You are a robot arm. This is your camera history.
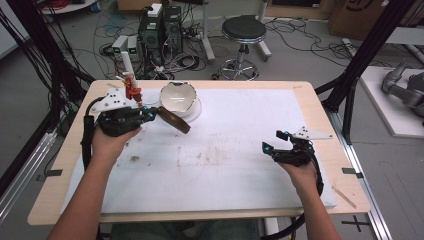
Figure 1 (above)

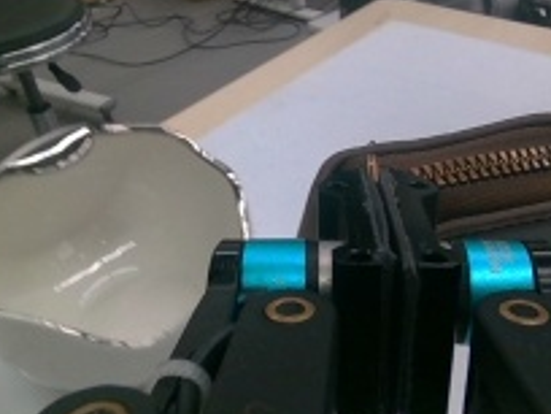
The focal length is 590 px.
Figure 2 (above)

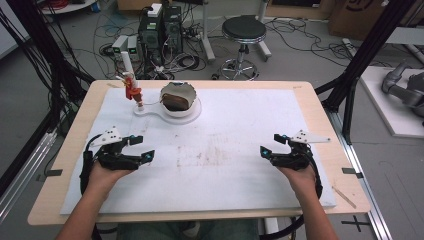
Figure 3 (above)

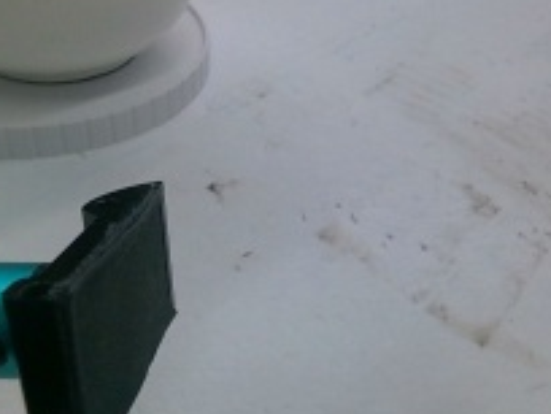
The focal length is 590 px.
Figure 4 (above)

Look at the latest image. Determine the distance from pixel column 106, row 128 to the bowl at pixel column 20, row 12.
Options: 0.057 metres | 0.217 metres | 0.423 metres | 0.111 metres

0.057 metres

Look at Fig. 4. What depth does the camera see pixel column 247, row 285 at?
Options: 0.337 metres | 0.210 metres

0.210 metres

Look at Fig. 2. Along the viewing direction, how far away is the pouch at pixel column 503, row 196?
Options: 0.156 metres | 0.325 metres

0.156 metres

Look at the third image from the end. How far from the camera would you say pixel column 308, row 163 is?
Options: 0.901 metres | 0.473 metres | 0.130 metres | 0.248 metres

0.473 metres

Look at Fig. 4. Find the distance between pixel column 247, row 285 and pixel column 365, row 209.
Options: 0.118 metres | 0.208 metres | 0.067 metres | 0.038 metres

0.067 metres

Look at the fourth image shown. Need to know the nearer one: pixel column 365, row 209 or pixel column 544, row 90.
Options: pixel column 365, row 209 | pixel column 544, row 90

pixel column 365, row 209

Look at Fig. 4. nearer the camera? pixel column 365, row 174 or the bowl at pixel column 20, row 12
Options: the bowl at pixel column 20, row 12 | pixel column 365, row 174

the bowl at pixel column 20, row 12

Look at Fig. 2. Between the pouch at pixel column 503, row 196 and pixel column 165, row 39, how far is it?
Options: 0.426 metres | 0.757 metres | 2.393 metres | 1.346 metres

2.393 metres

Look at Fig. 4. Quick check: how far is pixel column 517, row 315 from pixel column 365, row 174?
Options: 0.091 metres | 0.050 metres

0.091 metres

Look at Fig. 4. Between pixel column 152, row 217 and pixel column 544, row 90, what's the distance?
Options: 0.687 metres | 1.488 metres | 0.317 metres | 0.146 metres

0.317 metres

